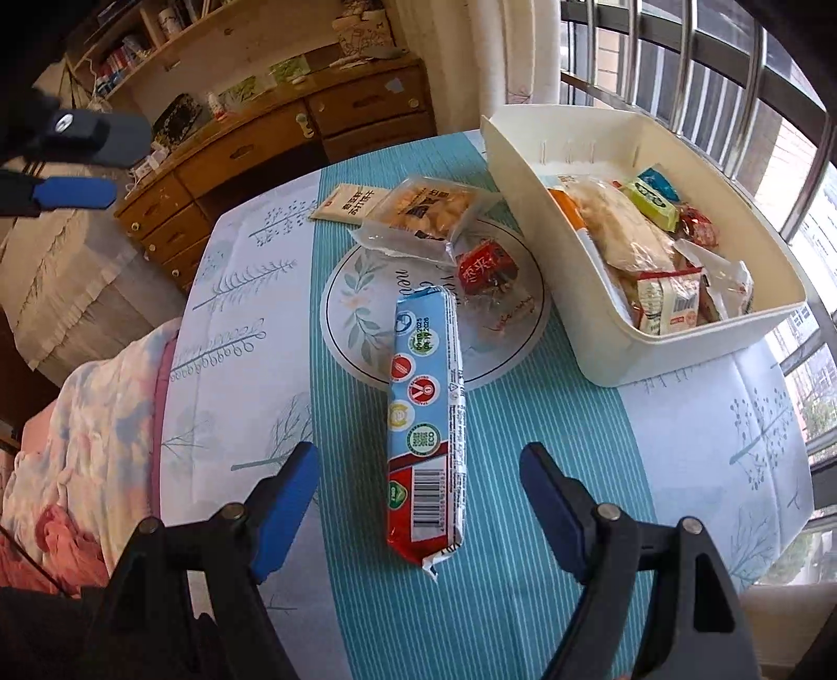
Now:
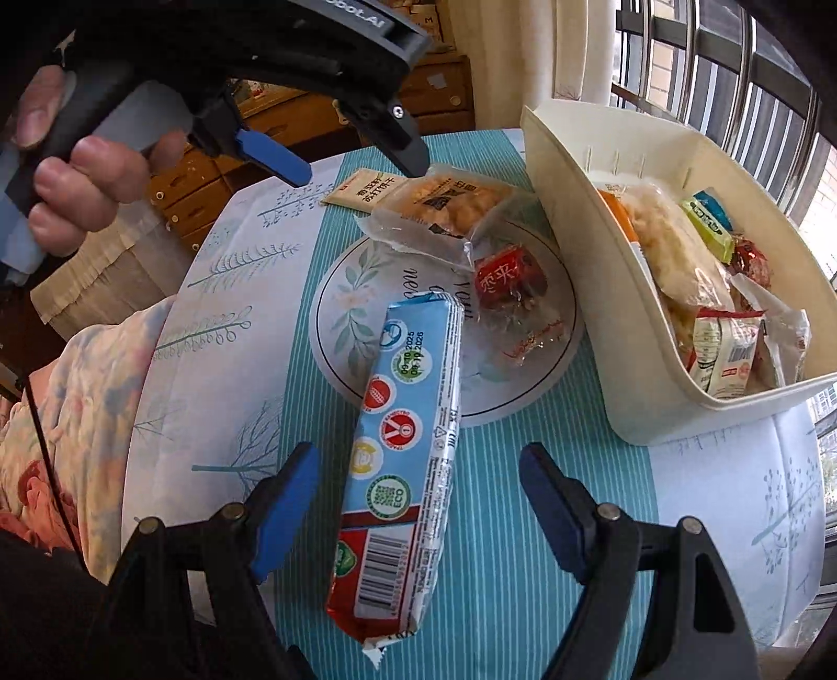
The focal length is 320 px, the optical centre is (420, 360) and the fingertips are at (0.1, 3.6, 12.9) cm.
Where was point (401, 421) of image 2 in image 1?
[423, 384]
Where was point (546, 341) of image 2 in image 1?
[522, 314]
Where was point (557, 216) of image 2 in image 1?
[519, 210]
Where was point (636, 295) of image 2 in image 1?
[586, 271]
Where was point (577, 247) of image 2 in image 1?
[537, 236]
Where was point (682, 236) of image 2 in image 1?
[621, 218]
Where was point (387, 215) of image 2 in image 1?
[377, 226]
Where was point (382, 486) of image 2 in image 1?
[417, 433]
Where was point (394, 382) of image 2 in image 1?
[412, 357]
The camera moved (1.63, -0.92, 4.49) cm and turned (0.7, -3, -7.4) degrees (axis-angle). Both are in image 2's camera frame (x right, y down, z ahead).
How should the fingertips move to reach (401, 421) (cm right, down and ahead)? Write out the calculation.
Same point in image 1: (423, 384)
Lens distortion: small
Without the rotation = (423, 384) rotated by (-0.7, 3, 7.4) degrees = (436, 389)
Disparity in x = 436 - 401 = 35 px
Pixels from centre = 436 - 420 = 16 px
Depth = (focal length · move right - pixels from centre · move ahead) / disparity = (320 · 1.63 - 16 · 4.49) / 35 = (521.6 - 71.84) / 35 = 449.76 / 35 = 12.9 cm
Right of the camera = (x - centre x) · depth / focal length = (401 - 420) · 12.9 / 320 = -0.8 cm
Down from the camera = (y - centre y) · depth / focal length = (421 - 360) · 12.9 / 320 = 2.5 cm
Offset = (right, down, depth) - fingertips = (-0.8, 2.5, 12.9) - (0.1, 3.6, 12.9) = (-0.9, -1.1, 0.0) cm
Between the fingers? maybe
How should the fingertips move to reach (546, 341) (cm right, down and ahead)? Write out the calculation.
Same point in image 1: (522, 314)
Lens distortion: small
Without the rotation = (522, 314) rotated by (-0.7, 3, 7.4) degrees = (546, 332)
Disparity in y = 332 - 341 = -9 px, too small to triangulate
Depth by eye ≈ 18.4 cm
Right of the camera ≈ 7.7 cm
Down from the camera ≈ -1.2 cm
Offset = (right, down, depth) - fingertips = (7.7, -1.2, 18.4) - (0.1, 3.6, 12.9) = (7.6, -4.8, 5.5) cm
Between the fingers? no
